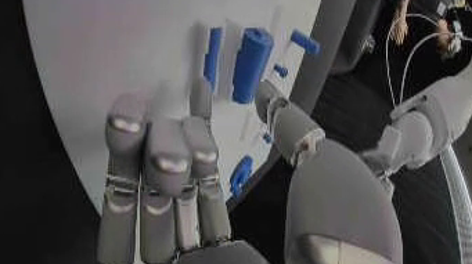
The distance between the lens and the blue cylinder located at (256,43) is 15.1cm.
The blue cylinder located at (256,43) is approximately 2.6cm in width.
